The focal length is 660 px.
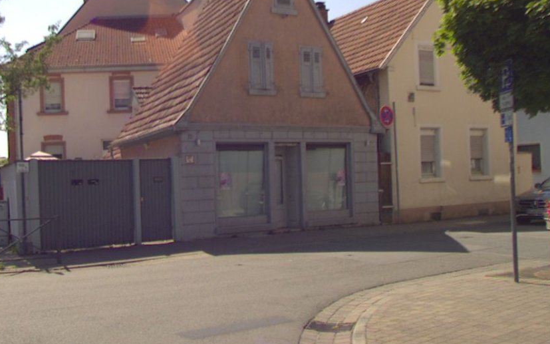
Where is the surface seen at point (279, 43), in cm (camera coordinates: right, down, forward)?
(9, -333, 1812)

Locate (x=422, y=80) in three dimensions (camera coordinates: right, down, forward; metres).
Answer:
(4.43, -2.76, 21.85)

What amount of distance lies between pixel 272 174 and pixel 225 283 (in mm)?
7927

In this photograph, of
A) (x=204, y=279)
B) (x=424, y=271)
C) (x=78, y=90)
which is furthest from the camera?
(x=78, y=90)

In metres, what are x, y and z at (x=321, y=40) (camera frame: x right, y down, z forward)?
(1.21, -3.56, 19.06)

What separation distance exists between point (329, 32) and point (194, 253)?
26.0 ft

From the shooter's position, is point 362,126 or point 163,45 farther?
point 163,45

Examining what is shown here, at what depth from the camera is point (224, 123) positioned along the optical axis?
1683 centimetres

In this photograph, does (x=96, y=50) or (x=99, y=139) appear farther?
(x=96, y=50)

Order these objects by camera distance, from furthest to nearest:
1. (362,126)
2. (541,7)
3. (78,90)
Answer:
(78,90) → (362,126) → (541,7)

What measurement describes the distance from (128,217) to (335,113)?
23.1 feet

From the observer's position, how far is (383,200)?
67.0 ft

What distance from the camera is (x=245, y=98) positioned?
56.6 feet

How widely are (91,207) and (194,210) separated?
274cm

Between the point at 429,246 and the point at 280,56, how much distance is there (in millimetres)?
6385

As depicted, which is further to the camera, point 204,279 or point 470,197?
point 470,197

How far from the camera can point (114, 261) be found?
520 inches

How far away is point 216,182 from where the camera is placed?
658 inches

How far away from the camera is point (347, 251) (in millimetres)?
14192

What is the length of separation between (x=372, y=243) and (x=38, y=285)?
8.44 m

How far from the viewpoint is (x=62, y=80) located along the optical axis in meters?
32.0

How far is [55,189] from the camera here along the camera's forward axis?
548 inches

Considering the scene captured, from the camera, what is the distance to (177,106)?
1732 cm
